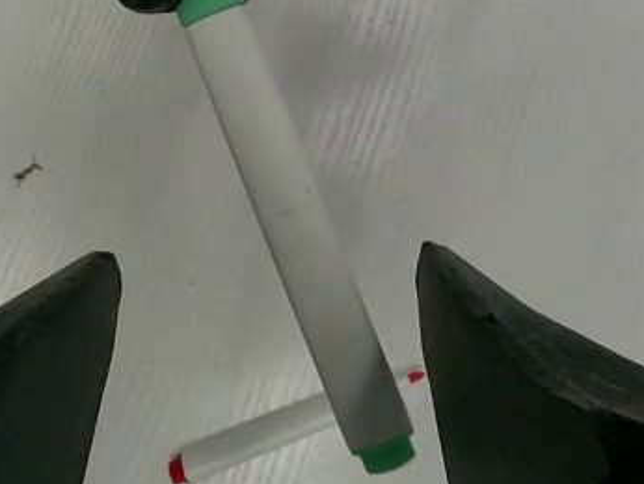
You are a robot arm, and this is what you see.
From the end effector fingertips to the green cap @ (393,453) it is 4 cm.
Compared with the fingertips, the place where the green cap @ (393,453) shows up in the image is lower.
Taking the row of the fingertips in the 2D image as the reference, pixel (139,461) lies below it.
